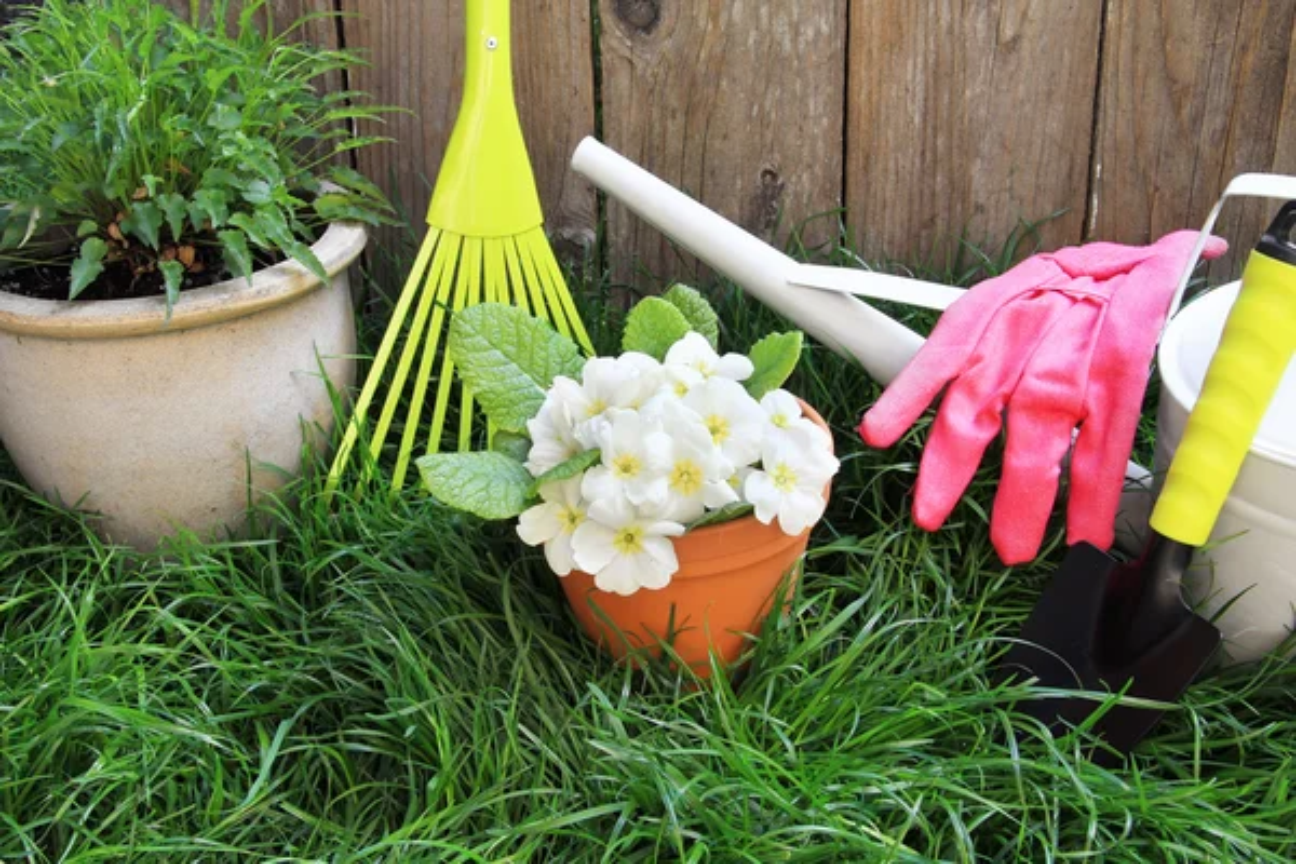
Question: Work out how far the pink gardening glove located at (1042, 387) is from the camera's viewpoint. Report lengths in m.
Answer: ~1.070 m

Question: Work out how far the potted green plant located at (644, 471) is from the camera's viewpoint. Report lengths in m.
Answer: ~0.962 m

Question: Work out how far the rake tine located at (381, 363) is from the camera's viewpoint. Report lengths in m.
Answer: ~1.156 m

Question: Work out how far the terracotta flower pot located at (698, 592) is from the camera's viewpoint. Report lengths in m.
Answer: ~1.003 m

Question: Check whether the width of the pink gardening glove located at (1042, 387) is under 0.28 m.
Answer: yep

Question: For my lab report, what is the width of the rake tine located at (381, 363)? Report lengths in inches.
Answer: ~0.3 in

